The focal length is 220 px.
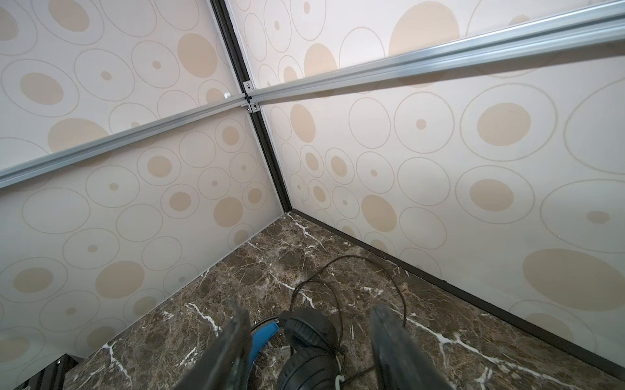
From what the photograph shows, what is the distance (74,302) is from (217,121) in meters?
0.584

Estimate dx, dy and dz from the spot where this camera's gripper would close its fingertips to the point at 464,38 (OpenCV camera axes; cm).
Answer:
(18.9, -23.0, 17.7)

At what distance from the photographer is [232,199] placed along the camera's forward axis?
0.784 metres

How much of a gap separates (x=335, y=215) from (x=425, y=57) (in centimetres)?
48.9

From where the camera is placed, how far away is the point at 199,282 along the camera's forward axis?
0.665 m

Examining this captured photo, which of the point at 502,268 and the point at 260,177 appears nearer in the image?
the point at 502,268

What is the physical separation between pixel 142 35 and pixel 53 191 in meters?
0.403

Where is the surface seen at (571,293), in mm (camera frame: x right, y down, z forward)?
(400, 146, 337)

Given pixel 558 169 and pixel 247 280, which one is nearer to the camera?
pixel 558 169

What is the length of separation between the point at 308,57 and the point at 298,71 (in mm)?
54

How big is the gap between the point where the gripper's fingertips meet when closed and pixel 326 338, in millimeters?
321

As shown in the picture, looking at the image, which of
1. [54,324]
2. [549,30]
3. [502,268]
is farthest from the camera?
[54,324]

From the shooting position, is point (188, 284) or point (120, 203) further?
point (188, 284)

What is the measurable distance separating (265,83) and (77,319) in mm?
785

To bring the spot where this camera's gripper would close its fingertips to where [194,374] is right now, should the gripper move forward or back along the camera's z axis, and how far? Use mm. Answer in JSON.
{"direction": "back", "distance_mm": 33}

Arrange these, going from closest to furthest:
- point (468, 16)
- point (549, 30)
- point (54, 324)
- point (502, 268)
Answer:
point (549, 30) → point (468, 16) → point (502, 268) → point (54, 324)

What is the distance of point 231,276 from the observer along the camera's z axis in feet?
2.138

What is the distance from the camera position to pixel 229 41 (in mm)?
652

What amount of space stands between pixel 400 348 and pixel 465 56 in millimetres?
334

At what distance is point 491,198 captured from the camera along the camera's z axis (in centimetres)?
36.0

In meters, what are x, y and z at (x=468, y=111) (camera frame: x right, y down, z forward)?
(0.233, -0.113, 0.326)

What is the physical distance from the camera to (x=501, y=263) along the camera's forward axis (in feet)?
1.299

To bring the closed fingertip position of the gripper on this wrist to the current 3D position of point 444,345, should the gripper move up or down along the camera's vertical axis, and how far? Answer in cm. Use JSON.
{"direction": "down", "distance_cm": 20.0}

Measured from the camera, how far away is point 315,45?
46.9 centimetres

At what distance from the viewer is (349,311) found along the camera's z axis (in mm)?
475

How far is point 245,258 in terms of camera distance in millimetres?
703

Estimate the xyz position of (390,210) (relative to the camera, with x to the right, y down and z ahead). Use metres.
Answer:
(0.192, 0.040, 0.535)
